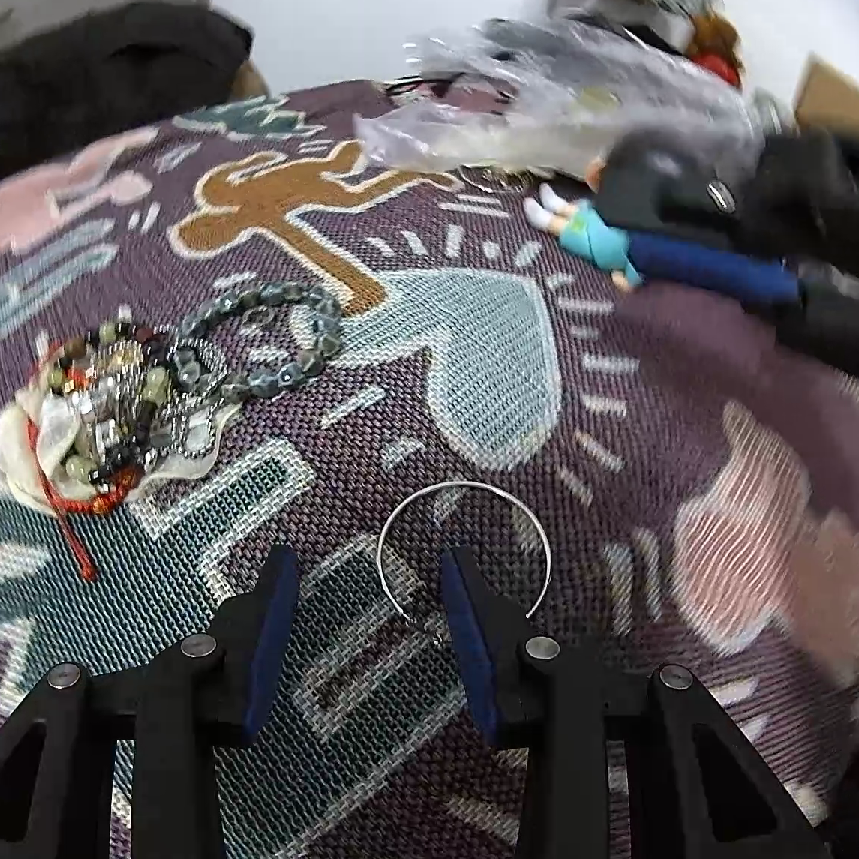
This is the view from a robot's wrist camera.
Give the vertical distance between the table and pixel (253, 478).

It's 0.0 centimetres up.

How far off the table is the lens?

The camera is at 12.6 centimetres.

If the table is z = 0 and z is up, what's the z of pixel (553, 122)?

Its height is 6.0 centimetres.

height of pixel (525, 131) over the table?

It's 5.3 centimetres up.

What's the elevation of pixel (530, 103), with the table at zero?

Its height is 6.5 centimetres.

